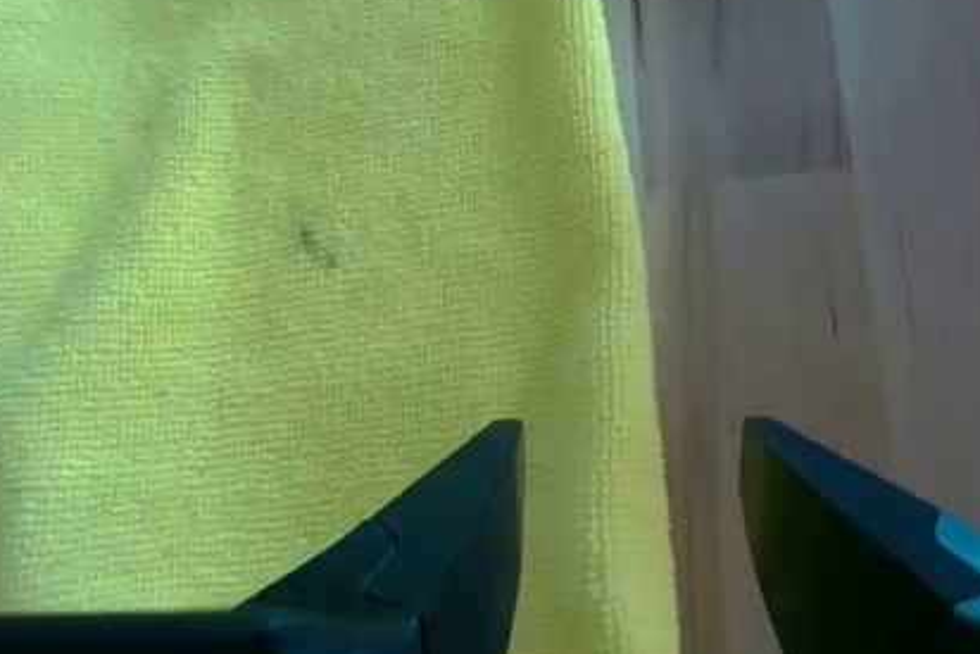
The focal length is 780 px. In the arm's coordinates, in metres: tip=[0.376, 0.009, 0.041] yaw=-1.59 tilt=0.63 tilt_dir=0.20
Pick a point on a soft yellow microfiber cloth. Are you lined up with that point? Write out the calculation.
Soft yellow microfiber cloth: pixel (246, 241)
Where the gripper would land if it went straight down: (650, 470)
Offset right in the picture ~ -0.085 m
Offset up in the picture ~ 0.048 m
Picture right, in the arm's axes = (cos(yaw), sin(yaw)) = (cos(-1.59), sin(-1.59)) = (-0.019, -1.000)
Picture up, in the arm's axes = (-sin(yaw), cos(yaw)) = (1.000, -0.019)
Move = offset right * picture right + offset up * picture up = -0.085 * (-0.019, -1.000) + 0.048 * (1.000, -0.019) = (0.050, 0.084) m
New position = tip + move = (0.376, 0.009) + (0.050, 0.084) = (0.426, 0.093) m
Distance to move = sqrt(0.050**2 + 0.084**2) = 0.098 m
Lined up (within 0.02 m)? 0.098 >= 0.02, so no
